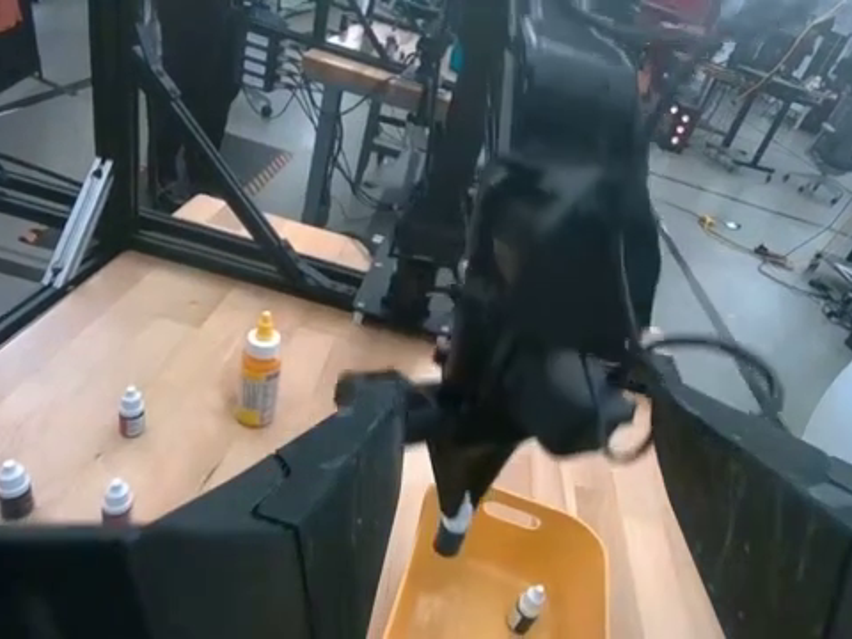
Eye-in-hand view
**I need the offset from my fingertips to the yellow tray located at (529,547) along my own left/right, up/down and forward/back axes. (in m)**
Go 0.044 m right, 0.290 m down and 0.280 m forward.

